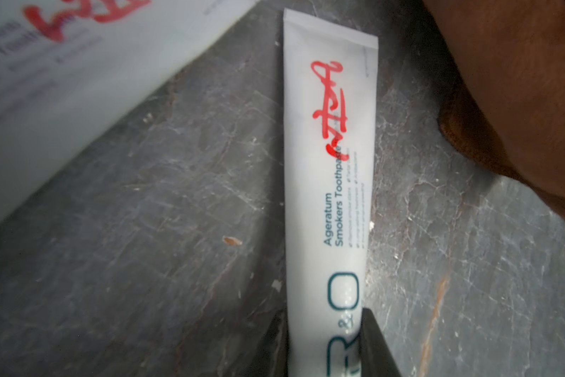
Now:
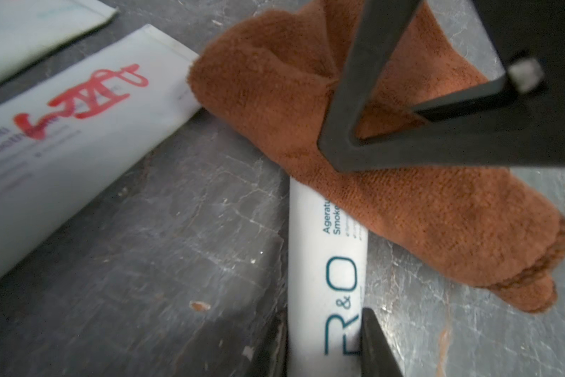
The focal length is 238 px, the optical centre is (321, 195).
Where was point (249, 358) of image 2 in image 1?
[277, 290]
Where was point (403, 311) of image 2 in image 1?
[411, 260]
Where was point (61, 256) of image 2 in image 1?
[90, 180]
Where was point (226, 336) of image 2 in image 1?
[257, 269]
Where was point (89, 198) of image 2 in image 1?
[112, 121]
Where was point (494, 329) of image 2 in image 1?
[483, 281]
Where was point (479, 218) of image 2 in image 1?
moved
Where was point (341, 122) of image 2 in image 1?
moved
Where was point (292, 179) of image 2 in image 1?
moved
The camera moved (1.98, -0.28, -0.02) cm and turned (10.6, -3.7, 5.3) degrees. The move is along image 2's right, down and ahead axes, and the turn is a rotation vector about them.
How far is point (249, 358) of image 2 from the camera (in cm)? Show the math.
Same point in image 1: (277, 290)
Lens distortion: small, but non-square pixels can throw off triangulation
Depth ~ 9.0 cm
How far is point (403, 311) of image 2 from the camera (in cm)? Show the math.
Same point in image 1: (411, 260)
Lens distortion: small, but non-square pixels can throw off triangulation
Depth ~ 11.5 cm
